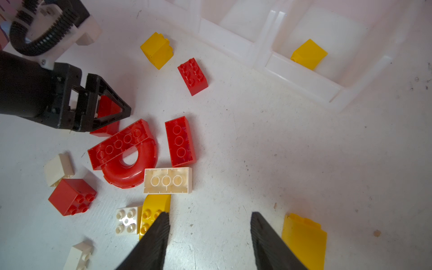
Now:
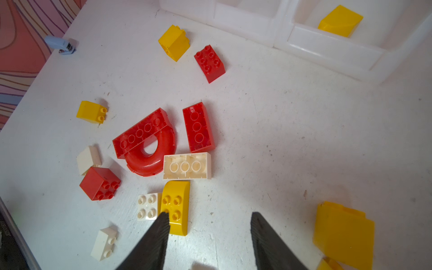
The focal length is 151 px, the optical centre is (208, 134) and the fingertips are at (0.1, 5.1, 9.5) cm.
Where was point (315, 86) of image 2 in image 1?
[287, 108]
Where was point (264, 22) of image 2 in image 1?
[246, 45]
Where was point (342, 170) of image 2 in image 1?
[305, 185]
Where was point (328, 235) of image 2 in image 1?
[292, 244]
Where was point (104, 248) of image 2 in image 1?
[78, 265]
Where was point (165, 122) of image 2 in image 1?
[146, 134]
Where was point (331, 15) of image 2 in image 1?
[302, 48]
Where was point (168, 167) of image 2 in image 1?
[149, 180]
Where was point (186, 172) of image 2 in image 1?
[167, 186]
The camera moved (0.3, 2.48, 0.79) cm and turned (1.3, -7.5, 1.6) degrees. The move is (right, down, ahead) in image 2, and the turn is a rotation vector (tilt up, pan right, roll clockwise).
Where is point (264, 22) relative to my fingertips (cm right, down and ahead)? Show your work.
In image 1: (246, 45)
Lens distortion: small, but non-square pixels can throw off triangulation
Estimated depth ~ 20.2 cm
Right of the camera ~ 7.5 cm
Down from the camera ~ -14.0 cm
Offset = (right, down, depth) - fingertips = (7.5, -14.0, 20.2) - (0.1, 5.1, 9.5) = (7.4, -19.1, 10.7) cm
Would closing now pinch that exact spot? no
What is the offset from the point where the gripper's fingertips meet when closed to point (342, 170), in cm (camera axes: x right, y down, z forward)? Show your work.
In image 1: (305, 185)
Lens distortion: small, but non-square pixels can throw off triangulation
Estimated depth ~ 17.1 cm
Right of the camera ~ 15.2 cm
Down from the camera ~ 3.7 cm
Offset = (right, down, depth) - fingertips = (15.2, 3.7, 17.1) - (0.1, 5.1, 9.5) = (15.1, -1.4, 7.6) cm
Would closing now pinch that exact spot? no
